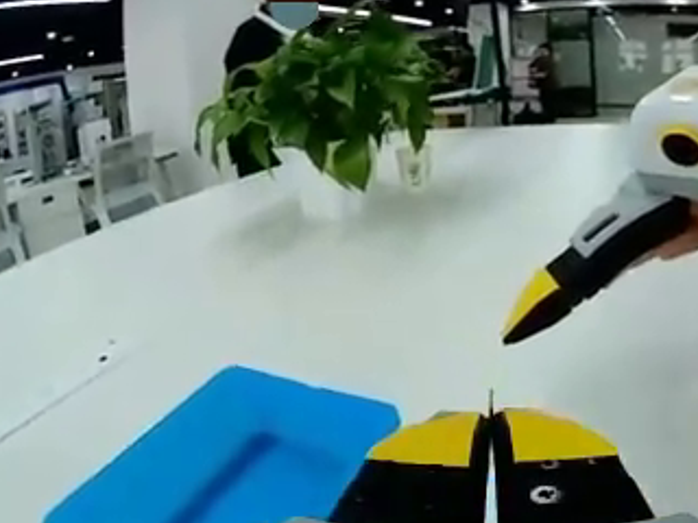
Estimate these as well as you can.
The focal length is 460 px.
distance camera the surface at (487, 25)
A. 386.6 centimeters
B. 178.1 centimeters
B
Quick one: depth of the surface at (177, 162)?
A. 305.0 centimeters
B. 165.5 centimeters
A
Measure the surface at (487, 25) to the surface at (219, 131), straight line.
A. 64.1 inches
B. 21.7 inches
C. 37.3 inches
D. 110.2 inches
A
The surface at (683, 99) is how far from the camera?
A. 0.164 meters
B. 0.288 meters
A
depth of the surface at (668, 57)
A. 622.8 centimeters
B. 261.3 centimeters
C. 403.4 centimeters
C
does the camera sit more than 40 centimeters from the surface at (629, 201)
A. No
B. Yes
A
